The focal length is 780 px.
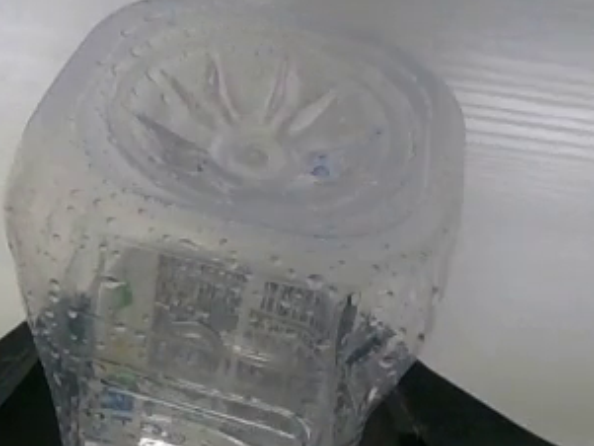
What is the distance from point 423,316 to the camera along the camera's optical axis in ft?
1.053

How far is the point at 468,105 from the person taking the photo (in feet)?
0.921

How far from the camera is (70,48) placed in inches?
10.28

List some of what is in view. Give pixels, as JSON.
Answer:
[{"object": "bottle", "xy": [233, 239]}]

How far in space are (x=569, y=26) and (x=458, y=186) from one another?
0.067 meters

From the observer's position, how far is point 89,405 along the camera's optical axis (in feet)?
0.390

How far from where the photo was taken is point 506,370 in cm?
35.2

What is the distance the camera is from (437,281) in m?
0.316

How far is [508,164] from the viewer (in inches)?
11.60

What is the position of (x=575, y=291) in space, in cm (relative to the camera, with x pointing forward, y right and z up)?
(32.9, 11.5, -2.8)

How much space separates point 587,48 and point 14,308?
244 mm

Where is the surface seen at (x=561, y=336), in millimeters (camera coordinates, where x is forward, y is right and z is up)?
(343, 114, -49)

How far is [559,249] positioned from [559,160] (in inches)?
1.62

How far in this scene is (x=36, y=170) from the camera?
0.898 ft

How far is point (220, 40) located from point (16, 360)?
17.7cm
